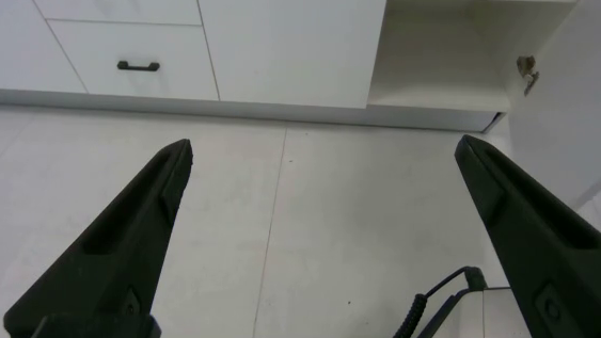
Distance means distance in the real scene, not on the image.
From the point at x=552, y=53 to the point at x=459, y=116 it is twenty-four centimetres.
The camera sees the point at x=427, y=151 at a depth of ninety centimetres.
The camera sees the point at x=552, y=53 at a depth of seventy-one centimetres.
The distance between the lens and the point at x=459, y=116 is ninety centimetres.
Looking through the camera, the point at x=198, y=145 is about ninety-one centimetres away.
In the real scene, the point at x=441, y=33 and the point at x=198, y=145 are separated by seventy-seven centimetres, point to point.
